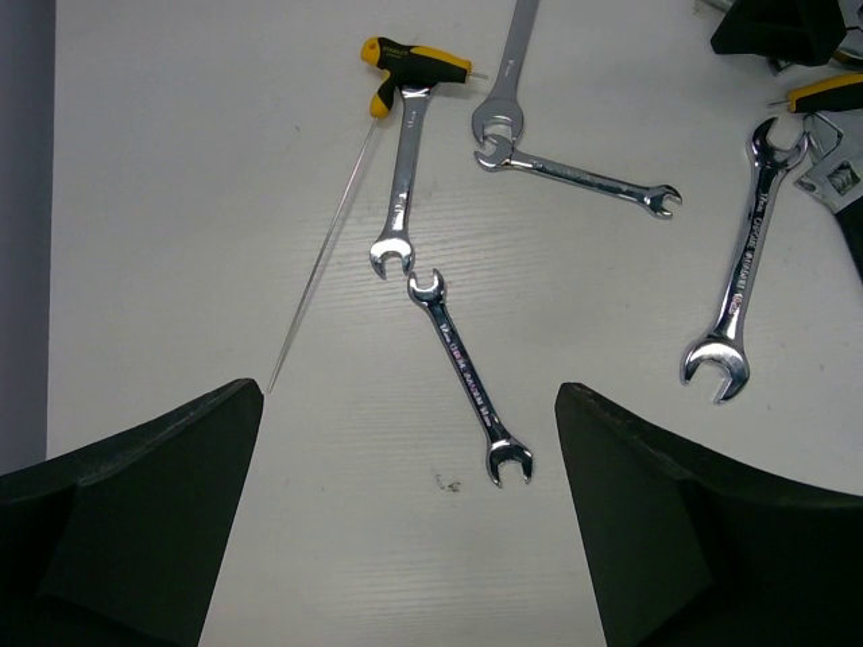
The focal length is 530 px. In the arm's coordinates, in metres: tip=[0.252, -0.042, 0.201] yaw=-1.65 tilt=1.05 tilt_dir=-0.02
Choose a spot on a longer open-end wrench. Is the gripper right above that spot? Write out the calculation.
Longer open-end wrench: at (394, 243)
Where the gripper would land: (447, 408)
Offset right in the image ≈ -0.035 m
Offset up in the image ≈ 0.109 m
Image right, in the arm's axes = (cos(yaw), sin(yaw)) = (cos(-1.65), sin(-1.65)) = (-0.079, -0.997)
Image up, in the arm's axes = (-sin(yaw), cos(yaw)) = (0.997, -0.079)
Move = offset right × image right + offset up × image up = -0.035 × (-0.079, -0.997) + 0.109 × (0.997, -0.079) = (0.111, 0.026) m
New position = tip + move = (0.252, -0.042) + (0.111, 0.026) = (0.363, -0.016) m
Distance to move = √(0.111² + 0.026²) = 0.114 m
Lined up (within 0.02 m)? 0.114 ≥ 0.02, so no
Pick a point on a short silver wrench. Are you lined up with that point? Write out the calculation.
Short silver wrench: at (504, 158)
Where the gripper would land: (447, 408)
Offset right in the image ≈ 0.039 m
Offset up in the image ≈ 0.165 m
Image right, in the arm's axes = (cos(yaw), sin(yaw)) = (cos(-1.65), sin(-1.65)) = (-0.079, -0.997)
Image up, in the arm's axes = (-sin(yaw), cos(yaw)) = (0.997, -0.079)
Move = offset right × image right + offset up × image up = 0.039 × (-0.079, -0.997) + 0.165 × (0.997, -0.079) = (0.161, -0.052) m
New position = tip + move = (0.252, -0.042) + (0.161, -0.052) = (0.413, -0.094) m
Distance to move = √(0.161² + (-0.052)²) = 0.169 m
Lined up (within 0.02 m)? 0.169 ≥ 0.02, so no
